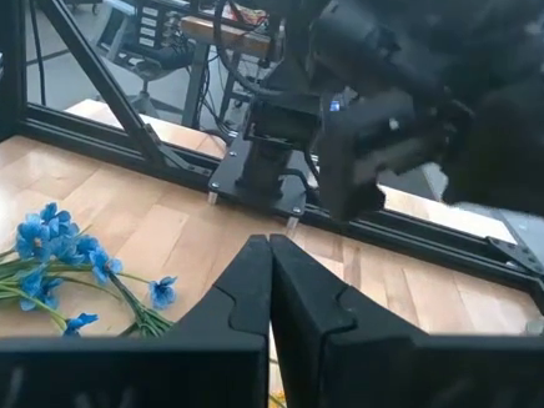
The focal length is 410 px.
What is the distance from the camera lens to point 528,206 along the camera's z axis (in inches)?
7.23

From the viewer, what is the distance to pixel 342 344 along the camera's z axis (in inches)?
2.35

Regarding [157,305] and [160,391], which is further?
[157,305]

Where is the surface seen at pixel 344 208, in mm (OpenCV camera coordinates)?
(31, 2, 181)

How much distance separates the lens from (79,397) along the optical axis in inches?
1.29

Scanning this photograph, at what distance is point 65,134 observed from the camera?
20.76 inches

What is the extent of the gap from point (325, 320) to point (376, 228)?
49.0cm

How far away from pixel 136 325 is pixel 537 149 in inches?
11.42

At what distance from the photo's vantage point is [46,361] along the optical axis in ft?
0.10

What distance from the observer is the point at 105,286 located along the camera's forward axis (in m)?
0.34

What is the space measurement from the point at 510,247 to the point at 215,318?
0.62 metres

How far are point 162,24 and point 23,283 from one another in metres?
1.82

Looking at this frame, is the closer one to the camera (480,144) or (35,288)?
(480,144)

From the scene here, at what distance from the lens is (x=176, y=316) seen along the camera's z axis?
13.71 inches

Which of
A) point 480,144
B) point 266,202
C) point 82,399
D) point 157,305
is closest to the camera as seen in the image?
point 82,399

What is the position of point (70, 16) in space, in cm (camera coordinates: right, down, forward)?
(-23.8, -22.2, 44.8)

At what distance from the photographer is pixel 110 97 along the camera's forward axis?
48.0 cm

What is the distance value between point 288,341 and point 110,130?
54.6 centimetres

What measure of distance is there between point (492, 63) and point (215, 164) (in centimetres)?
41.5

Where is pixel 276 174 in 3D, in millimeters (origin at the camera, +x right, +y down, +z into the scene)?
(4, -38, 512)

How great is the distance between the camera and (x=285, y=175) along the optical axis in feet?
1.71

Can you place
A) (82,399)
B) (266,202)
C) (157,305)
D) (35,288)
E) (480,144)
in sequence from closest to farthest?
(82,399)
(480,144)
(35,288)
(157,305)
(266,202)
